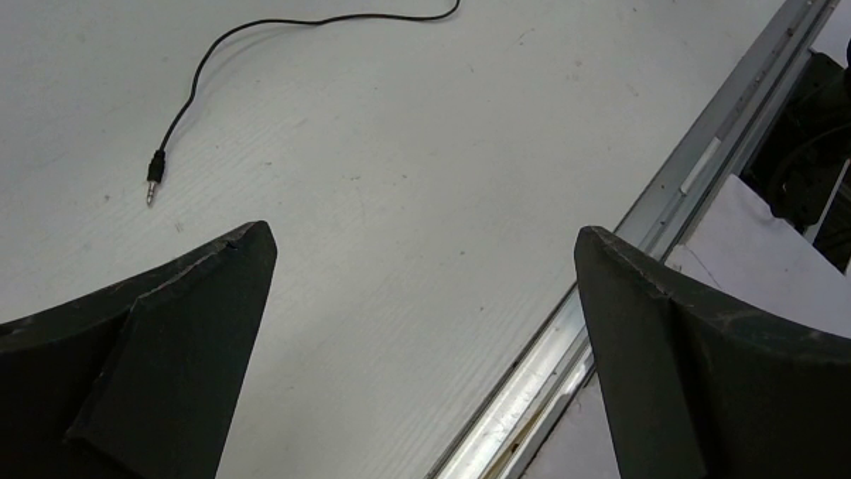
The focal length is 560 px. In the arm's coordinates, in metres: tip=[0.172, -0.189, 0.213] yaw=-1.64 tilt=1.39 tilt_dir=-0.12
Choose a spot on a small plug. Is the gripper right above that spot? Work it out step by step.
Small plug: pixel (156, 170)
Where the gripper would land: (342, 363)
Offset right in the picture ≈ -0.124 m
Offset up in the picture ≈ 0.106 m
Picture right, in the arm's axes = (cos(yaw), sin(yaw)) = (cos(-1.64), sin(-1.64)) = (-0.069, -0.998)
Picture up, in the arm's axes = (-sin(yaw), cos(yaw)) = (0.998, -0.069)
Move = offset right × picture right + offset up × picture up = -0.124 × (-0.069, -0.998) + 0.106 × (0.998, -0.069) = (0.114, 0.116) m
New position = tip + move = (0.172, -0.189) + (0.114, 0.116) = (0.286, -0.073) m
Distance to move = √(0.114² + 0.116²) = 0.163 m
Lined up (within 0.02 m)? 0.163 ≥ 0.02, so no
